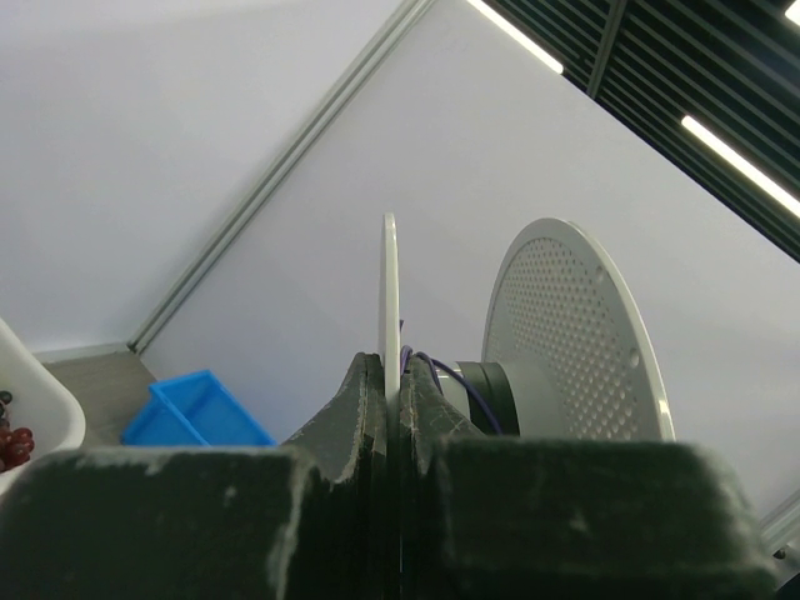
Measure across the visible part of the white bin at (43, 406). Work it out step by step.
Physical size ≈ 8.9 cm
Edge pixels: (9, 407), (80, 407)
Apparent size = 80 - 9 = 71 px
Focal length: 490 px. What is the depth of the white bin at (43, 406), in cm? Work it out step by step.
Distance from the camera = focal length · physical size / apparent size = 490 · 8.9 / 71 = 61.4 cm
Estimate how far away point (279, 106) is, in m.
0.841
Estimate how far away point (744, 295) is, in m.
0.779
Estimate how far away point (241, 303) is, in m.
0.974
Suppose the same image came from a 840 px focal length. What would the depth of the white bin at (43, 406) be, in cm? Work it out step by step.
Distance from the camera = focal length · physical size / apparent size = 840 · 8.9 / 71 = 105.3 cm
